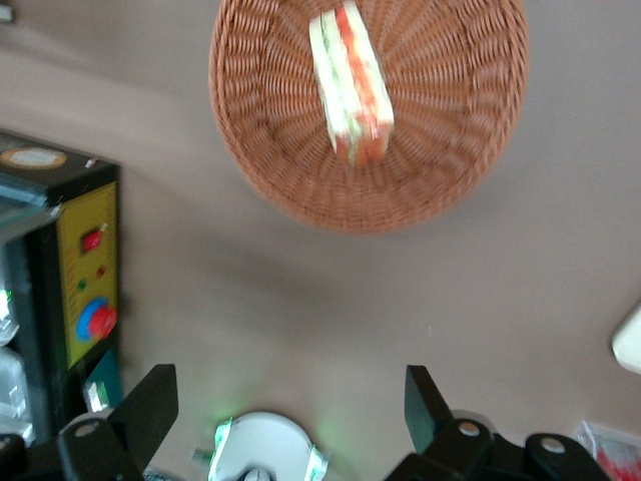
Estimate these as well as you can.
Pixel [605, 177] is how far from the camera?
0.409 m
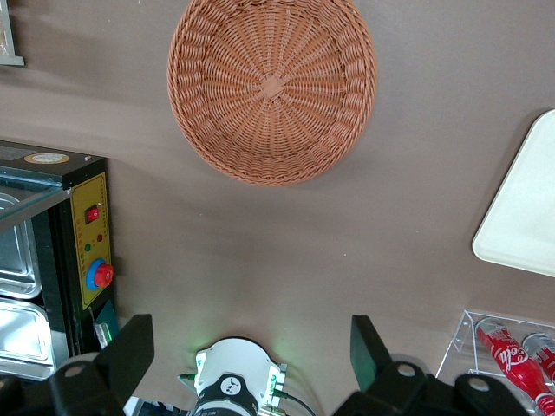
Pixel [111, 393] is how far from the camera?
0.090 m
